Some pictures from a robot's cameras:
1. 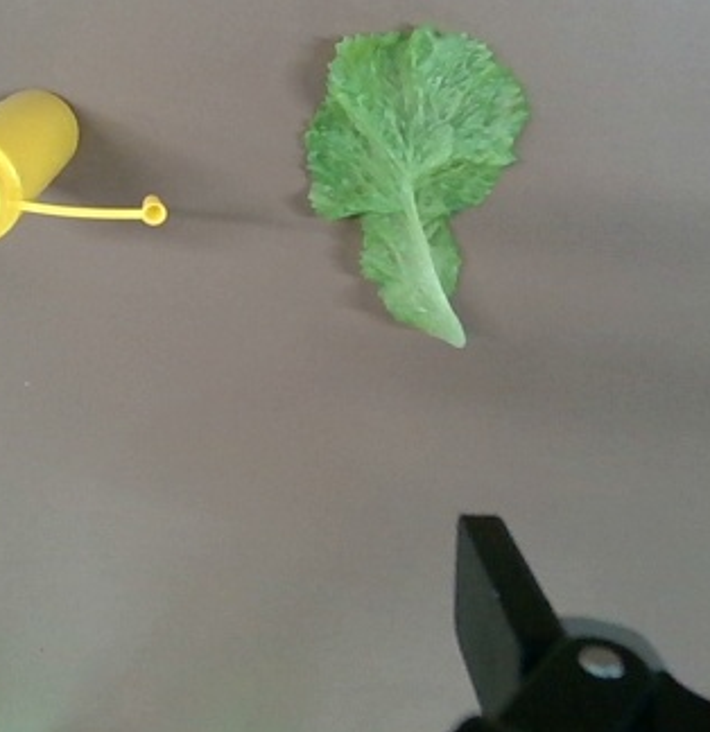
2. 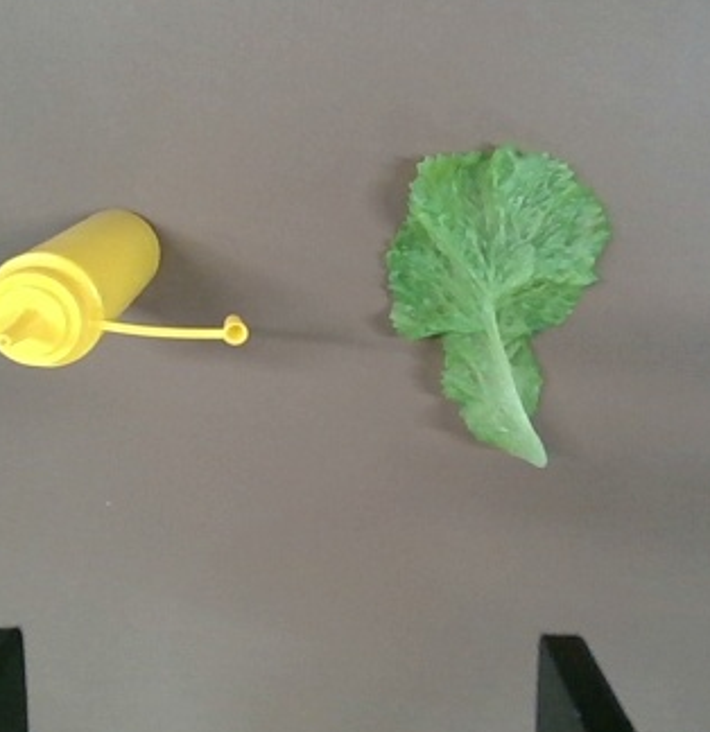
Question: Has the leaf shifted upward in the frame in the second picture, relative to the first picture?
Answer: no

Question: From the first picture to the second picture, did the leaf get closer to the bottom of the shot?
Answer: yes

